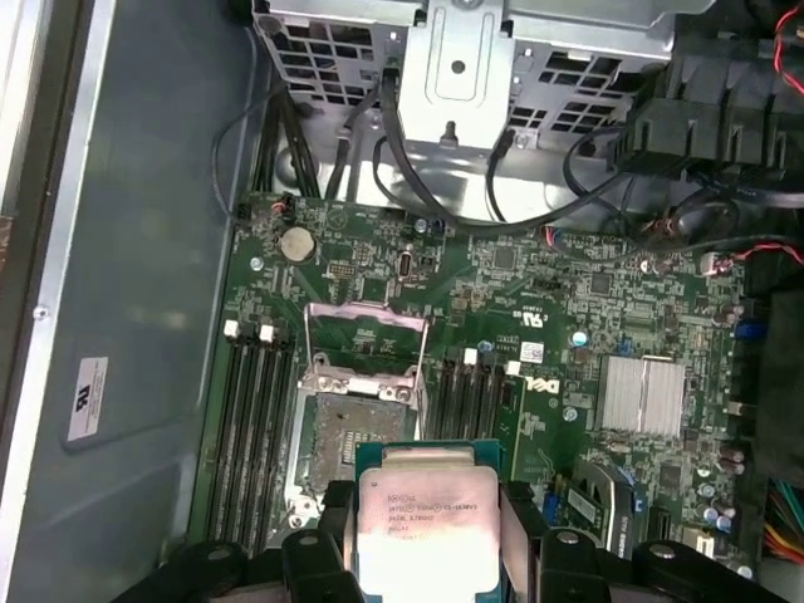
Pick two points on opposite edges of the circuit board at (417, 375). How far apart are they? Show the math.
Physical size ≈ 30.2 cm
Endpoints: (212, 369), (728, 386)
Apparent size = √((728 - 212)² + (386 - 369)²) = 516 px
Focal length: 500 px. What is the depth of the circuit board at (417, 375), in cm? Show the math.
Distance = focal length × physical size / apparent size = 500 × 30.2 / 516 = 29.3 cm
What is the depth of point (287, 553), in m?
0.102
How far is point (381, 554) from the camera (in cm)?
15.0
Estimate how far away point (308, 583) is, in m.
0.091
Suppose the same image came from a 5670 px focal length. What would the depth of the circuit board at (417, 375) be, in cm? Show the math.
Distance = focal length × physical size / apparent size = 5670 × 30.2 / 516 = 331.8 cm
